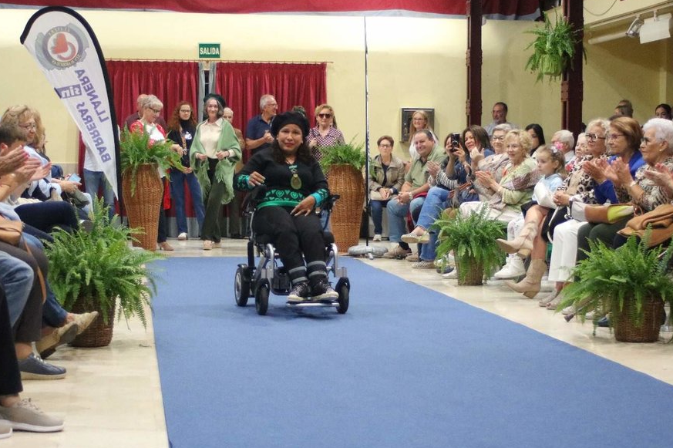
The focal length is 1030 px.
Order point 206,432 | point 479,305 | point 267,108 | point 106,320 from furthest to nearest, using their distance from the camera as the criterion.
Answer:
1. point 267,108
2. point 479,305
3. point 106,320
4. point 206,432

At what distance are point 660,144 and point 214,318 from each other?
2.55 meters

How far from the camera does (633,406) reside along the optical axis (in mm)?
3650

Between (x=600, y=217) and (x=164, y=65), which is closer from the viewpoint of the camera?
(x=600, y=217)

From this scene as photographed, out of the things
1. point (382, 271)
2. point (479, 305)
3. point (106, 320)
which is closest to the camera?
point (106, 320)

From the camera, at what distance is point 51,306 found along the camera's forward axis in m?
4.24

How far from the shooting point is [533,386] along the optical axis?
397 cm

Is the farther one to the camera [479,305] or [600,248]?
[479,305]

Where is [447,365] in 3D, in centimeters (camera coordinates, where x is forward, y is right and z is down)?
(437, 47, 60)

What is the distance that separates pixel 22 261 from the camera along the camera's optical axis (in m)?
3.61

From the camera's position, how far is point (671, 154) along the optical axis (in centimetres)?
546

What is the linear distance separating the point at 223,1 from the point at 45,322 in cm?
833

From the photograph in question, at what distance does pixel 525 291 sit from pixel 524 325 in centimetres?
117

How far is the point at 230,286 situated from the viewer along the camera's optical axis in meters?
7.20

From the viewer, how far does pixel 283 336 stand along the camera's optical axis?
514 cm

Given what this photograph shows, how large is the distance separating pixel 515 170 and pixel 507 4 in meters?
5.93

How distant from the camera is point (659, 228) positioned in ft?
16.6

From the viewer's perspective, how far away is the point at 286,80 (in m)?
12.3

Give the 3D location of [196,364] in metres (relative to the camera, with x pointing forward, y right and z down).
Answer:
(4.37, -0.59, 0.59)

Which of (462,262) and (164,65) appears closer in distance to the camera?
(462,262)

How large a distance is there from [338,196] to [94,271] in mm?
2065

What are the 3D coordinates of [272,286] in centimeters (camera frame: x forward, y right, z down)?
(600, -37, 36)

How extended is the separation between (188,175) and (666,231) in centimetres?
634
